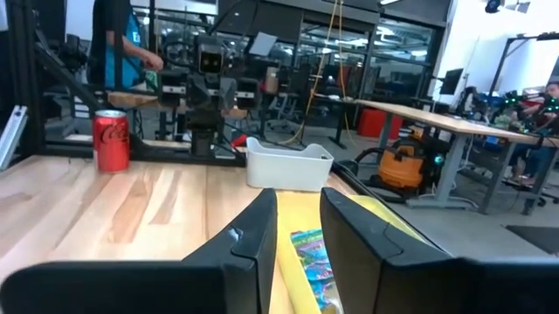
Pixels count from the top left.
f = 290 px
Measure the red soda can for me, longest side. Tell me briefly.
Probably 0.124 metres.
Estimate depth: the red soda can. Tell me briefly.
It's about 0.555 metres away.
